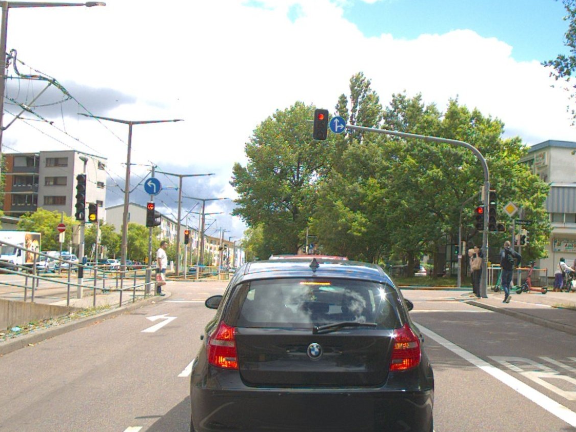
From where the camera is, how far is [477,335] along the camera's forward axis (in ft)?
51.7

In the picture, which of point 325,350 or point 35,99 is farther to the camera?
point 35,99

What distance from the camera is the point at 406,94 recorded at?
235 ft

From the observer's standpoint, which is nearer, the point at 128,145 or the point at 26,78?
the point at 26,78

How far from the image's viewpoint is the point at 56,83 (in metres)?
29.4

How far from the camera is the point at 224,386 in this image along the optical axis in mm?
5296

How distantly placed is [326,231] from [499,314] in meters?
50.2

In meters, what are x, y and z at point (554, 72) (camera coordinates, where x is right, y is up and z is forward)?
(5.38, 2.77, 16.59)

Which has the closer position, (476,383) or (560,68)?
(476,383)

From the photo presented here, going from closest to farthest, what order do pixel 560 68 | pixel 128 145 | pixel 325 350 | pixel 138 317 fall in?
pixel 325 350
pixel 560 68
pixel 138 317
pixel 128 145

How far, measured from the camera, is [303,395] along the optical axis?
5199 millimetres

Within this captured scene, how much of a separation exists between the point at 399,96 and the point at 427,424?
68.2 metres

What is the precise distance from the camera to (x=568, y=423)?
7.31 m

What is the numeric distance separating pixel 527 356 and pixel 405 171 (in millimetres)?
48186

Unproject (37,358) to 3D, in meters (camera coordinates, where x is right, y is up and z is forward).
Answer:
(-3.49, -1.90, 11.70)

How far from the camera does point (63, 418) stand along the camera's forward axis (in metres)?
7.45

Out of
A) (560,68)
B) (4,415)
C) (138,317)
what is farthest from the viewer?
(138,317)

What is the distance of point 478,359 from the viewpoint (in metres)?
12.0

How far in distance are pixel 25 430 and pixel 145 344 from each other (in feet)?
21.4

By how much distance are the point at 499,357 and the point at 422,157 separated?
158 feet

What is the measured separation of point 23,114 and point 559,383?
23606mm

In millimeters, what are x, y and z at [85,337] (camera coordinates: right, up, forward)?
(-3464, -1995, 14348)

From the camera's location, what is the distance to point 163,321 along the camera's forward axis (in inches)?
695
